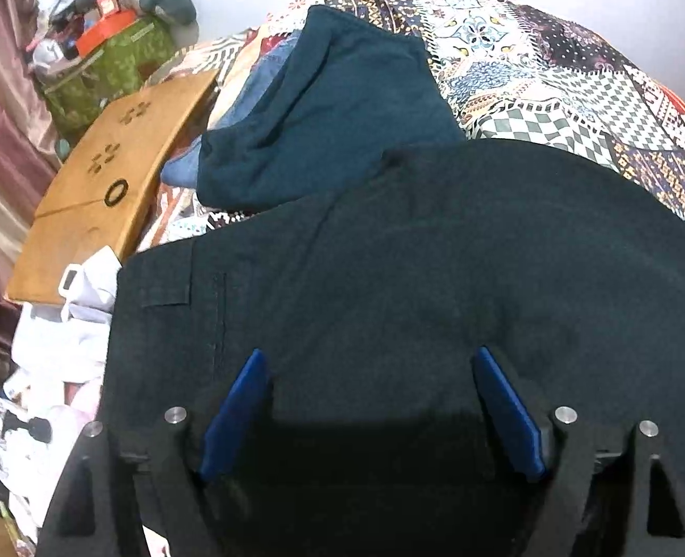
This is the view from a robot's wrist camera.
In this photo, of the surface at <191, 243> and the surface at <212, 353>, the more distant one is the surface at <191, 243>.
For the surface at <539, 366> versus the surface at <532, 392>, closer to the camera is the surface at <532, 392>.
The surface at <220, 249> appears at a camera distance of 8 in.
